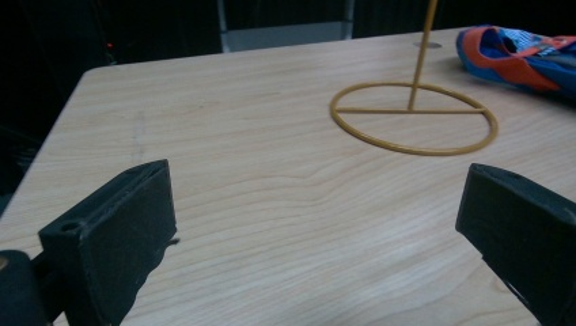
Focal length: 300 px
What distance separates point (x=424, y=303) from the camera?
14.0 centimeters
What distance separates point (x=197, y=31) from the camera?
154.0 centimeters
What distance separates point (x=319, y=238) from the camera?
17.3 centimeters
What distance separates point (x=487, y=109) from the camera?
29.9 centimeters
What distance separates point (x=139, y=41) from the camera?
171.3 centimeters
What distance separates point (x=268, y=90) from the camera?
36.2 centimeters
